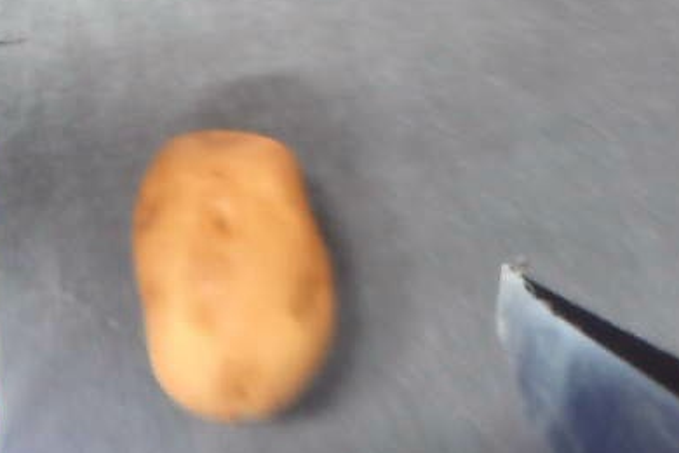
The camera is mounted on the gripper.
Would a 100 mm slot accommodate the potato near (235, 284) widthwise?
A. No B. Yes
B. Yes

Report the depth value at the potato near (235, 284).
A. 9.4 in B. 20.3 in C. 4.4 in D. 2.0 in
A. 9.4 in

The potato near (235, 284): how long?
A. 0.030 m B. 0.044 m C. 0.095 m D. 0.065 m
C. 0.095 m

